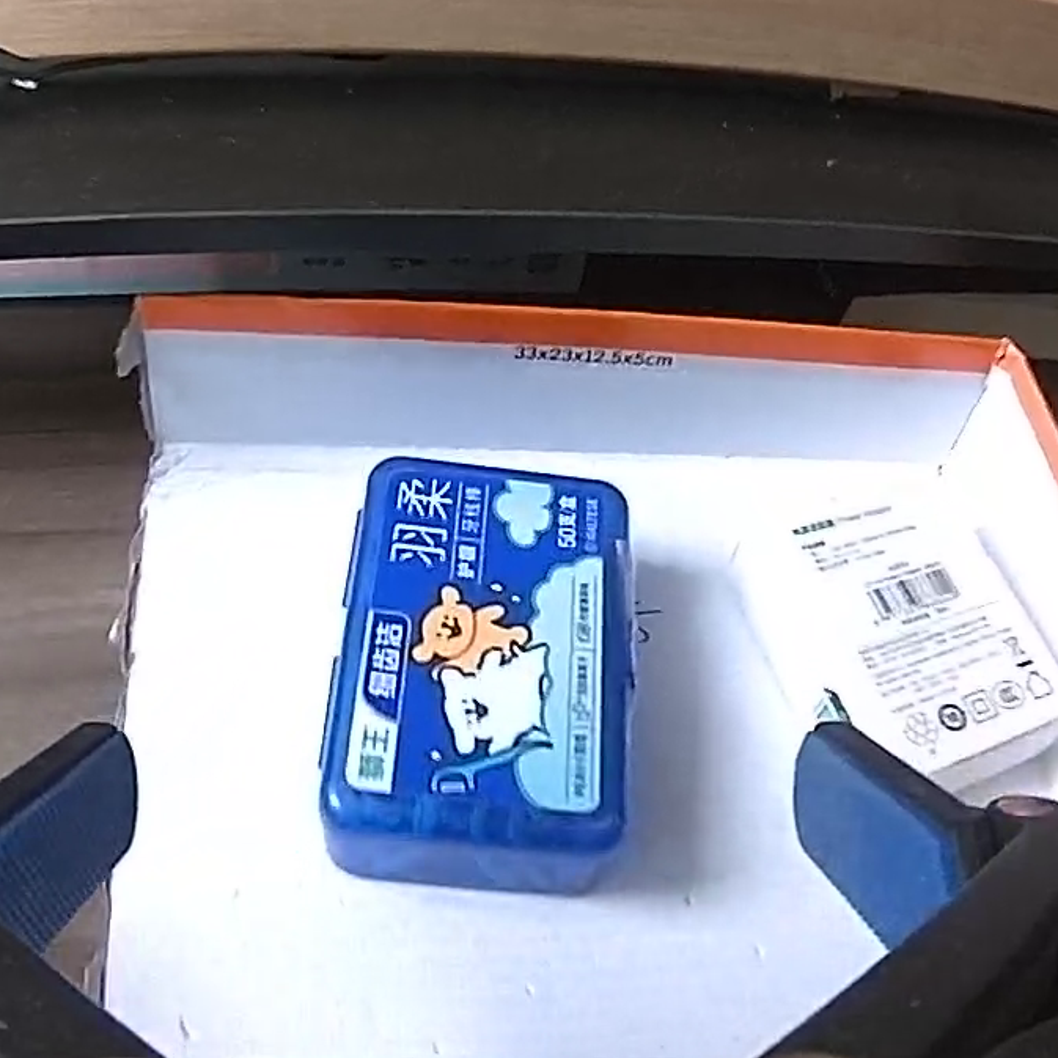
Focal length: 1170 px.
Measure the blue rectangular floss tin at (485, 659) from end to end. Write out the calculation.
Physical span ≈ 9.0 cm
Edge pixels: (464, 886), (503, 470)
Span in pixels = sqrt((503 - 464)^2 + (886 - 470)^2) = 418 px
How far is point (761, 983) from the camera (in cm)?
22.2
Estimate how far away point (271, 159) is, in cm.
26.0
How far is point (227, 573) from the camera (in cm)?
27.3
